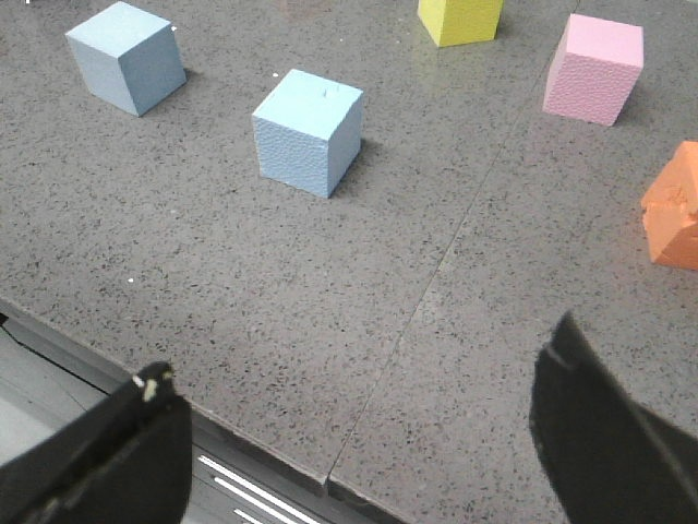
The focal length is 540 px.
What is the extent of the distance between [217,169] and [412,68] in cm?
21.6

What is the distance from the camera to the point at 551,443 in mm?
106

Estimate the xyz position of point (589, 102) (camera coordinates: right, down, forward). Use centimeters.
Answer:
(20.5, -12.4, 45.6)

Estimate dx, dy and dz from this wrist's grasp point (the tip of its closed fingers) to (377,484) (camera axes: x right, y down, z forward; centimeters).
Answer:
(1.4, 9.2, 17.0)

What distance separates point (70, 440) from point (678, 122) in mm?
530

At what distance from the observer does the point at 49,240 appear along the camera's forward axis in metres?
0.378

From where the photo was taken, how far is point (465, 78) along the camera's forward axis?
504mm

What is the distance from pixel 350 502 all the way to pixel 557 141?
1.081ft

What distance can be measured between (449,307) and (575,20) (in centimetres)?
28.4

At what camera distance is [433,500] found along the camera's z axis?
0.282m

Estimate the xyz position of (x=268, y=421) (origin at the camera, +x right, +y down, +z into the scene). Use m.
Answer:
(-0.044, 0.098, 0.305)

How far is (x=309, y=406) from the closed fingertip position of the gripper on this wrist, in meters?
0.204

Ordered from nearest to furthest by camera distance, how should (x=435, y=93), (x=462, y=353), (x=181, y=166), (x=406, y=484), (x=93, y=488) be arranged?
(x=93, y=488)
(x=406, y=484)
(x=462, y=353)
(x=181, y=166)
(x=435, y=93)

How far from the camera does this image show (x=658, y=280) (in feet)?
1.215

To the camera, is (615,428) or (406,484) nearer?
(615,428)

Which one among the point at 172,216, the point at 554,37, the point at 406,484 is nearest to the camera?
the point at 406,484

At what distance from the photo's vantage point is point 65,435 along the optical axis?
8.5 cm

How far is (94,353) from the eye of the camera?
1.084 ft

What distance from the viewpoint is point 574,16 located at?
0.462m

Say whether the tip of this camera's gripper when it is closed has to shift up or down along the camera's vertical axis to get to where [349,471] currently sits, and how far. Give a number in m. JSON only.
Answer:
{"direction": "down", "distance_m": 0.087}

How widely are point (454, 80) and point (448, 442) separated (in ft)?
1.101

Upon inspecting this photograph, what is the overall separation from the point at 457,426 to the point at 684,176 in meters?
0.223

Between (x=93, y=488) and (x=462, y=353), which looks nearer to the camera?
(x=93, y=488)

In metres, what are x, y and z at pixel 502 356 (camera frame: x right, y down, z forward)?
(0.097, 0.066, 0.333)

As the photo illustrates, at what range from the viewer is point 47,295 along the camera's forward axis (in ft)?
1.155

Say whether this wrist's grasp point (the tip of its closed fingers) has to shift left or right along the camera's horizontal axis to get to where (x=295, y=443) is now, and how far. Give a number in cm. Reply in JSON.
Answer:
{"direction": "left", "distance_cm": 3.1}

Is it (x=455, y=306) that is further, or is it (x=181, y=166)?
(x=181, y=166)
